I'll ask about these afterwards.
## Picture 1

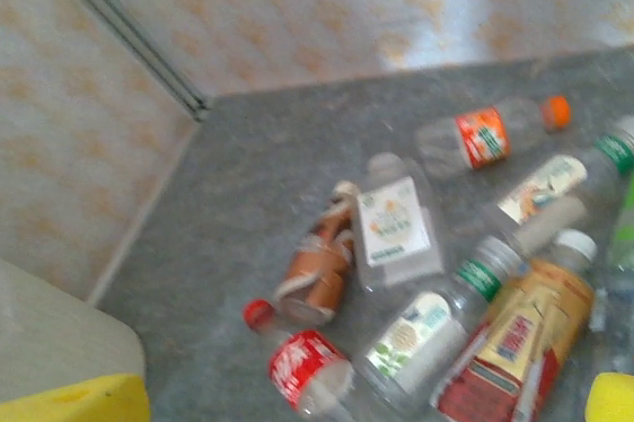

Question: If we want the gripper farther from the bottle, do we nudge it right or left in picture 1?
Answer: left

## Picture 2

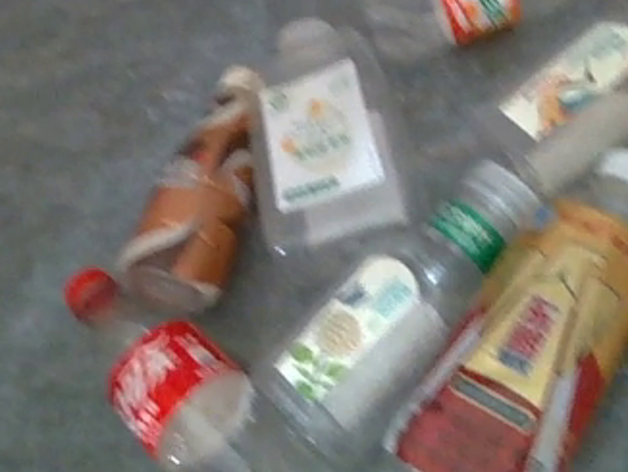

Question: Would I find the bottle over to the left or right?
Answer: right

